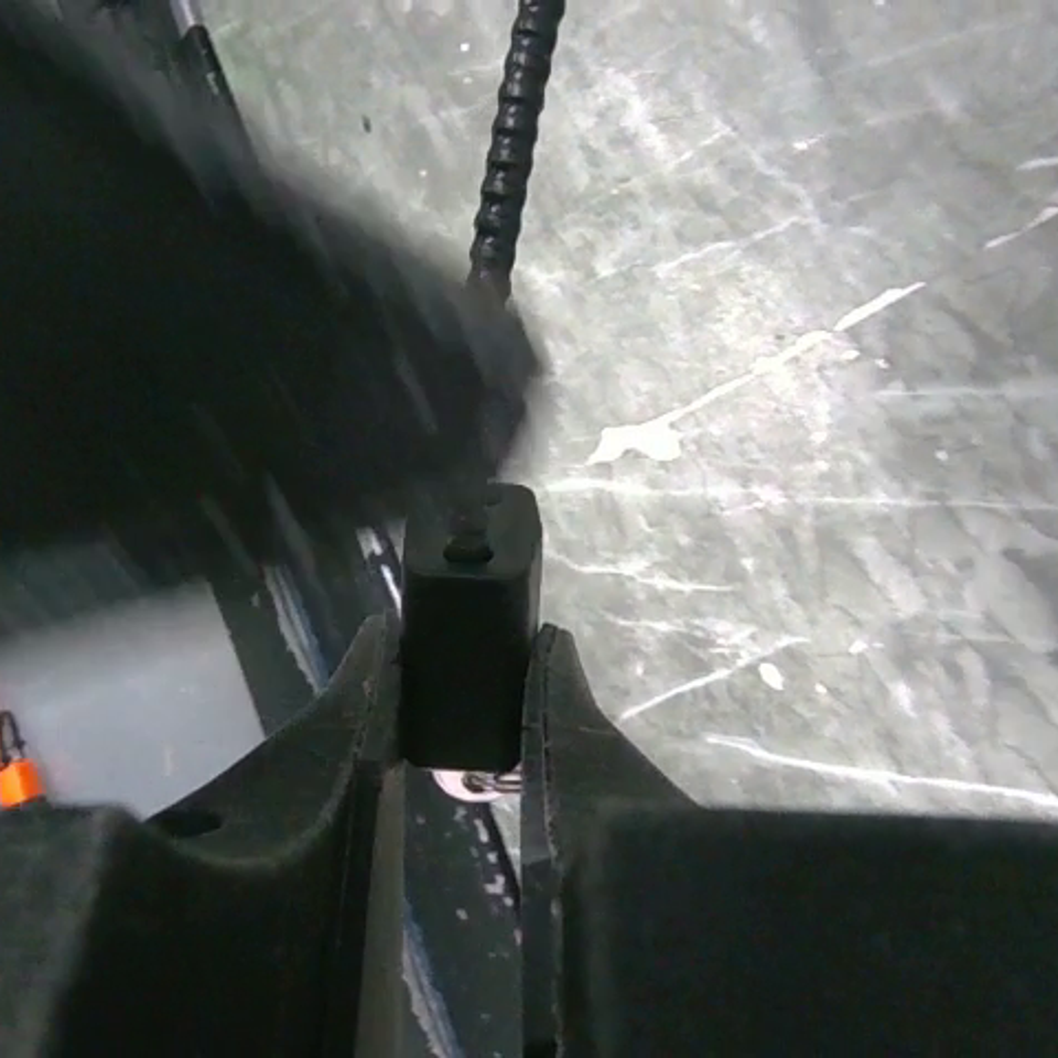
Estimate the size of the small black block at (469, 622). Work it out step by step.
Real size ≈ 3.9 cm
Edges: (466, 771), (473, 487)
Apparent size = √((473 − 466)² + (771 − 487)²) = 284 px
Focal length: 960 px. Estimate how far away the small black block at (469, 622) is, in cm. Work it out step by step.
Distance = focal length × real size / apparent size = 960 × 3.9 / 284 = 13.2 cm
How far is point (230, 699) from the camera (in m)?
0.47
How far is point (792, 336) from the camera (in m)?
0.27
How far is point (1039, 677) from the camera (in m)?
0.24
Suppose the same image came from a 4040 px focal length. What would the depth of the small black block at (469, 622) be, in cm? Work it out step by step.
Distance = focal length × real size / apparent size = 4040 × 3.9 / 284 = 55.5 cm
